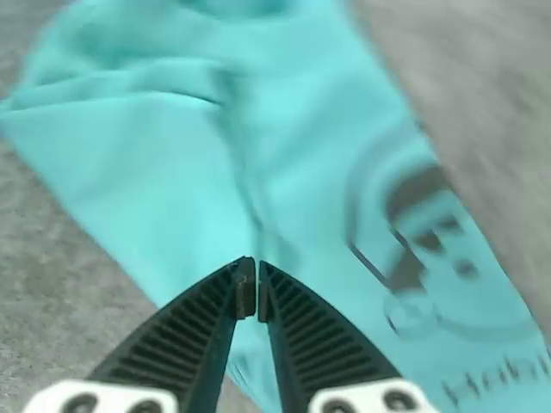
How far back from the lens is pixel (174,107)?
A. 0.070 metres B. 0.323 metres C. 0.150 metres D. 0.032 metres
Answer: C
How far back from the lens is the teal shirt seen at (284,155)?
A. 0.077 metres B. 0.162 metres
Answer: B
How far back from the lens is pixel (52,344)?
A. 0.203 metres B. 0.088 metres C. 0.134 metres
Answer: A
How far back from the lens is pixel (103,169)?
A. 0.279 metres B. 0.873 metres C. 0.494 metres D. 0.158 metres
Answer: D
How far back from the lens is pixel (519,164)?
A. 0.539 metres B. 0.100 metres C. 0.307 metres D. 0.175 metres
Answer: D
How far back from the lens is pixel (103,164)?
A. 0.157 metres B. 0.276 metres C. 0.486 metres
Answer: A
